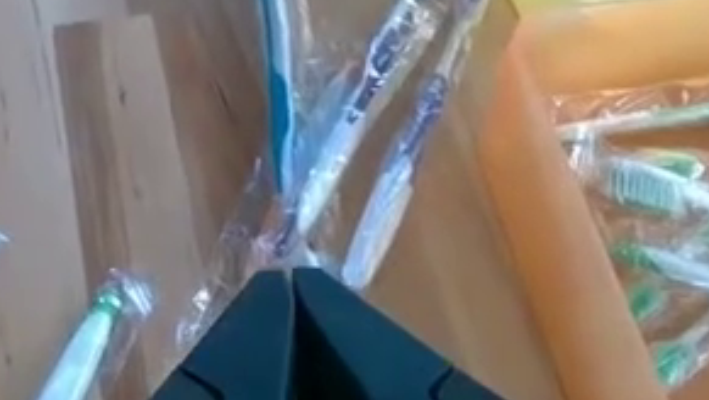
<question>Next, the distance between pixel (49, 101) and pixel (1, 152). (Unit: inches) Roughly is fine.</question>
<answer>About 1 inch</answer>
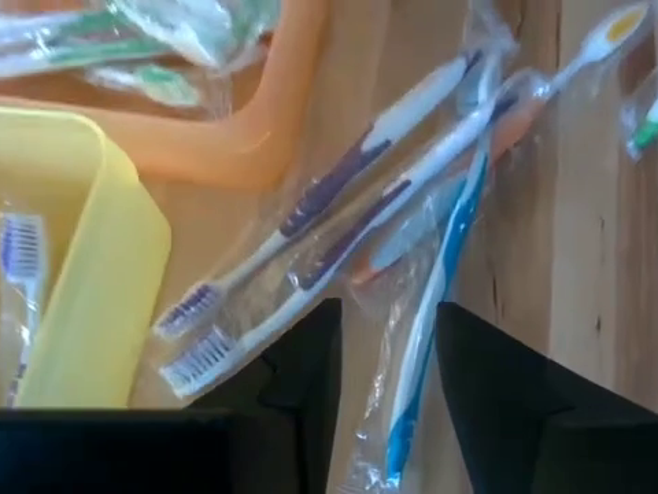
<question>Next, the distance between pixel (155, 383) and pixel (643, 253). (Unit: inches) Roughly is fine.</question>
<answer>About 8 inches</answer>
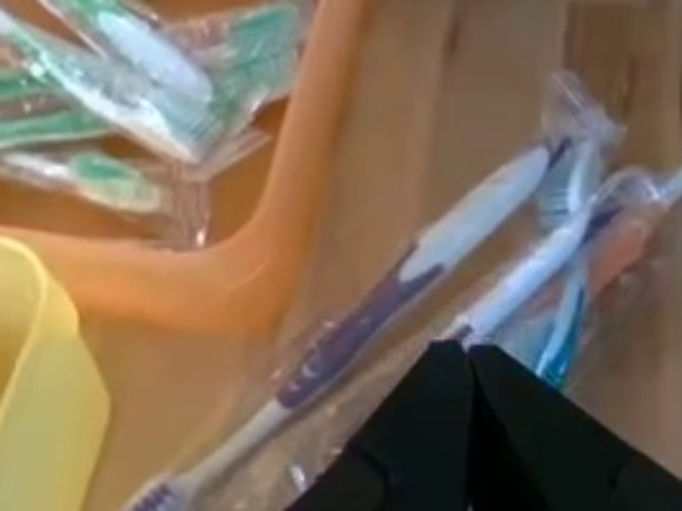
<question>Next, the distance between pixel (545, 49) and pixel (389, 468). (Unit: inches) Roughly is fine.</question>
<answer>About 10 inches</answer>
